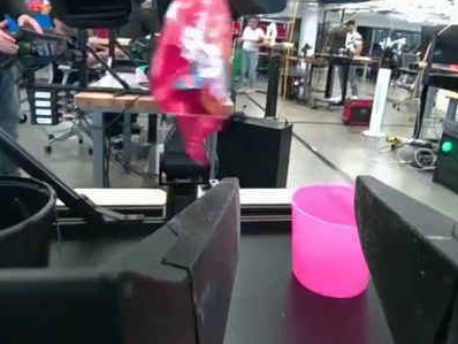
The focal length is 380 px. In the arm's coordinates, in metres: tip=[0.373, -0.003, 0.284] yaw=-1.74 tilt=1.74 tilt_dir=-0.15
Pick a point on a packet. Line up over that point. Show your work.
Packet: pixel (192, 45)
Going straight down, the gripper lands: below the image
Offset right in the image: about -0.034 m
Offset up in the image: about 0.007 m
Image right, in the arm's axes = (cos(yaw), sin(yaw)) = (cos(-1.74), sin(-1.74)) = (-0.168, -0.986)
Image up, in the arm's axes = (-sin(yaw), cos(yaw)) = (0.986, -0.168)
Move = offset right * image right + offset up * image up = -0.034 * (-0.168, -0.986) + 0.007 * (0.986, -0.168) = (0.013, 0.032) m
New position = tip + move = (0.373, -0.003) + (0.013, 0.032) = (0.386, 0.029) m
Distance to move = sqrt(0.013^2 + 0.032^2) = 0.035 m
Already lined up (within 0.02 m)? 0.035 >= 0.02, so no
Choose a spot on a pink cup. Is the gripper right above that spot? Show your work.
Pink cup: pixel (328, 241)
Going straight down, the gripper lands: below the image
Offset right in the image: about 0.097 m
Offset up in the image: about 0.346 m
Image right, in the arm's axes = (cos(yaw), sin(yaw)) = (cos(-1.74), sin(-1.74)) = (-0.168, -0.986)
Image up, in the arm's axes = (-sin(yaw), cos(yaw)) = (0.986, -0.168)
Move = offset right * image right + offset up * image up = 0.097 * (-0.168, -0.986) + 0.346 * (0.986, -0.168) = (0.325, -0.154) m
New position = tip + move = (0.373, -0.003) + (0.325, -0.154) = (0.698, -0.157) m
Distance to move = sqrt(0.325^2 + (-0.154)^2) = 0.360 m
Lined up (within 0.02 m)? 0.360 >= 0.02, so no
